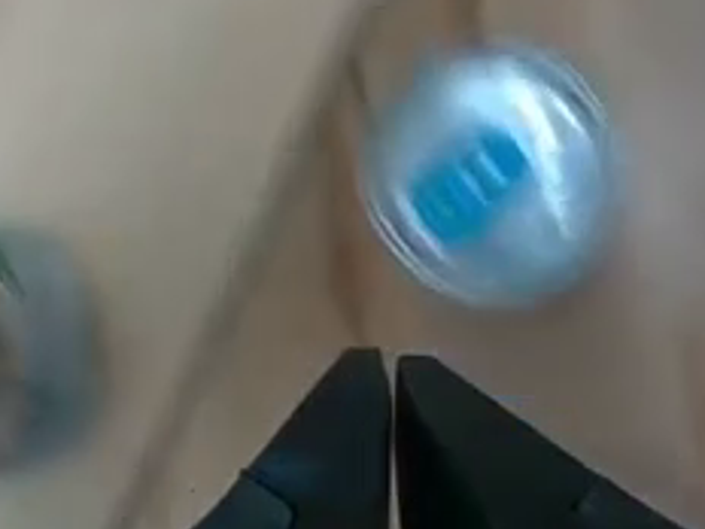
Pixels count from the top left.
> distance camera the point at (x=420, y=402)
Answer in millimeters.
92 mm
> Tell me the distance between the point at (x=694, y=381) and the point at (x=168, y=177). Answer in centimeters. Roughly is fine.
19 cm
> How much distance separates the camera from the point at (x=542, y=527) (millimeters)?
68 mm
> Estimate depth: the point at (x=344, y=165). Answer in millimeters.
348 mm
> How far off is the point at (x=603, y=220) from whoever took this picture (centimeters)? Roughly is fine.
20 cm
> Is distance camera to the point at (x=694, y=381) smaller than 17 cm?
no
